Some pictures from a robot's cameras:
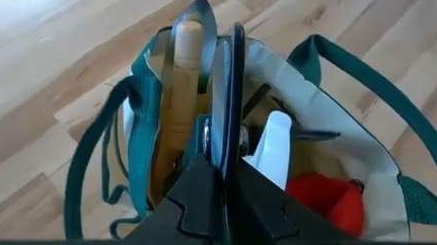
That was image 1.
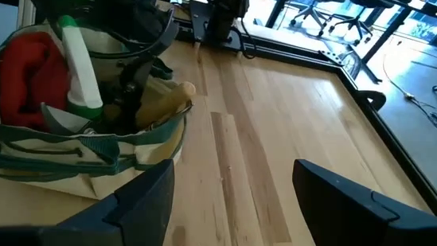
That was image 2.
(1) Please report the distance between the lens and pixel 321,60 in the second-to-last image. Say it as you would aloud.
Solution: Seventeen inches.
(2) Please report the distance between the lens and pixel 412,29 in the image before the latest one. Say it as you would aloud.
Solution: Twenty inches.
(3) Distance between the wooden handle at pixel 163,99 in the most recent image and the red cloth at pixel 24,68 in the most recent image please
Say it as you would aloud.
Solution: Five inches.
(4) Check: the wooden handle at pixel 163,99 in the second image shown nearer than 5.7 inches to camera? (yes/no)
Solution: No.
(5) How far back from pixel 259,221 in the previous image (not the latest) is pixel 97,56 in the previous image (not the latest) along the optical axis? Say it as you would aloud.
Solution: Twelve inches.
